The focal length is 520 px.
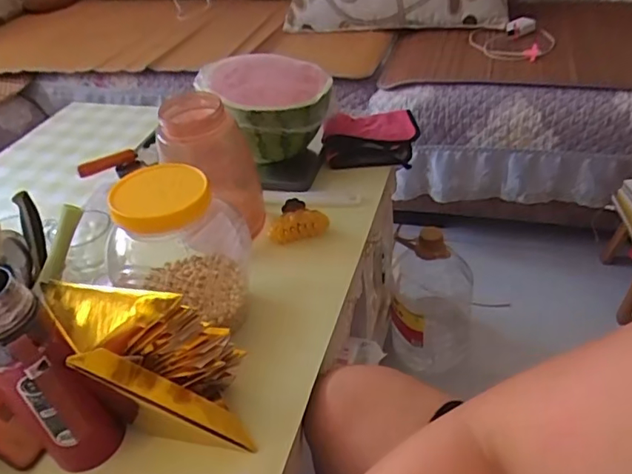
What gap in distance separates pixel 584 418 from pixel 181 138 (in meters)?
0.511

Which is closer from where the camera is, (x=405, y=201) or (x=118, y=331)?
(x=118, y=331)

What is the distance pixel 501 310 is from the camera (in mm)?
1250

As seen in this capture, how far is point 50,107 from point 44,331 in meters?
1.349

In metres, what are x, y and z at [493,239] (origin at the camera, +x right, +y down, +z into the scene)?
(0.496, 0.007, 1.436)

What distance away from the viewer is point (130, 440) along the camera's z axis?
0.527 metres

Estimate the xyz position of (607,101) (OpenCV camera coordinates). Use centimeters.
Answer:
(64.2, -29.8, 112.4)

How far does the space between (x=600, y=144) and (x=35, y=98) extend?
1531 mm

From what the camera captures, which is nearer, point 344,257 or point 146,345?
point 146,345

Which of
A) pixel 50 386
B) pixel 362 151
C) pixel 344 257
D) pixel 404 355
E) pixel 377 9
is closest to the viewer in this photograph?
pixel 50 386

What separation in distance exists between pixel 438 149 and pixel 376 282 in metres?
0.438

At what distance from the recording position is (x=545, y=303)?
1.256m

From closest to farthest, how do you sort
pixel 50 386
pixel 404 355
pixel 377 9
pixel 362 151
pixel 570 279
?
pixel 50 386
pixel 362 151
pixel 404 355
pixel 570 279
pixel 377 9

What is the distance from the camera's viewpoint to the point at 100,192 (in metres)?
0.894

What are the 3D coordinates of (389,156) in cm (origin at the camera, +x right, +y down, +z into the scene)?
(12.4, -13.5, 87.3)

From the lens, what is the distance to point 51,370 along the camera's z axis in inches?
17.04

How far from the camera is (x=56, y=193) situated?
874 mm

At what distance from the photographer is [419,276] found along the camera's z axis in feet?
3.774

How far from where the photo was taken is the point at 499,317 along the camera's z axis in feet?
4.081

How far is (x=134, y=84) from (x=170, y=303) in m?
1.165

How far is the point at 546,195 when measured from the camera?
1265mm

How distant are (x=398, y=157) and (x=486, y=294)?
55.2cm

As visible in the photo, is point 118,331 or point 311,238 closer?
point 118,331
